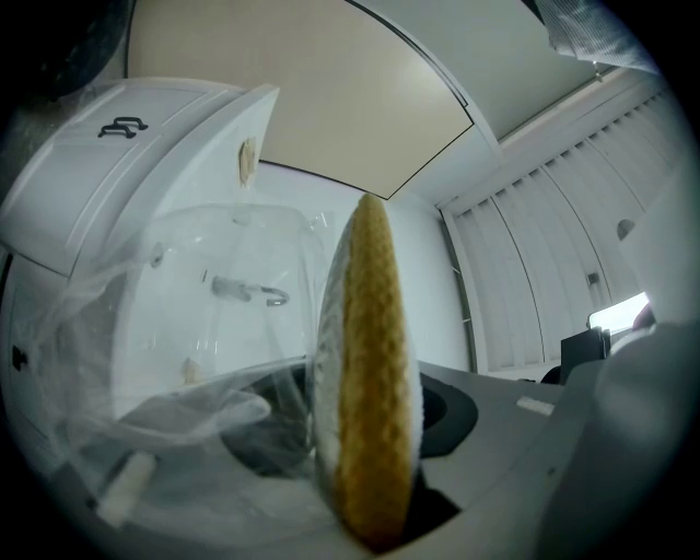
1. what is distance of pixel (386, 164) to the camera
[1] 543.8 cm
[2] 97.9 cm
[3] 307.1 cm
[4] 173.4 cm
[2]
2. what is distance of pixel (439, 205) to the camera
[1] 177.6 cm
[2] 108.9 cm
[1]
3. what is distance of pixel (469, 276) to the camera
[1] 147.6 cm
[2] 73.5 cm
[1]
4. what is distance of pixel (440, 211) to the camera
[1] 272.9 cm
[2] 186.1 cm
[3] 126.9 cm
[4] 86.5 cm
[2]
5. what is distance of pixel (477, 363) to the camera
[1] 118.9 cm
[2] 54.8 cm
[1]
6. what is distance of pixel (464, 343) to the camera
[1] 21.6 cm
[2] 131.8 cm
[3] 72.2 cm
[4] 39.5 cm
[2]
